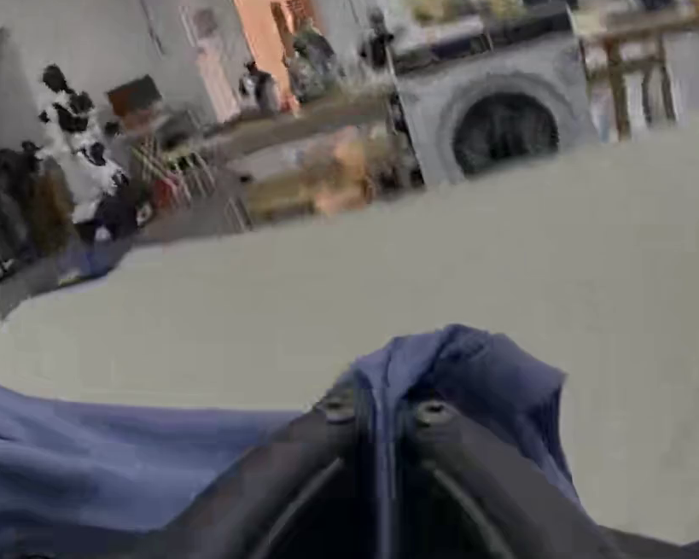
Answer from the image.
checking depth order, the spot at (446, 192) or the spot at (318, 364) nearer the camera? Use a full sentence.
Of the two, the spot at (446, 192) and the spot at (318, 364), the one nearest the camera is the spot at (318, 364).
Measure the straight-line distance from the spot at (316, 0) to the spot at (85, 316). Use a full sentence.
distance from the spot at (316, 0) to the spot at (85, 316) is roughly 19.8 ft
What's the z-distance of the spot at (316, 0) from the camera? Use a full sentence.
The camera is separated from the spot at (316, 0) by 18.8 ft.
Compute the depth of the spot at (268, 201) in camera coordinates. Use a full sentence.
Along the camera's viewing axis, the spot at (268, 201) is 6.4 ft out.
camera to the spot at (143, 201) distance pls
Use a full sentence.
The estimated depth of the spot at (143, 201) from the camera is 13.1 ft.
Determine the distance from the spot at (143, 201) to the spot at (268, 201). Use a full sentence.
In the real scene, the spot at (143, 201) and the spot at (268, 201) are separated by 8.3 ft, point to point.
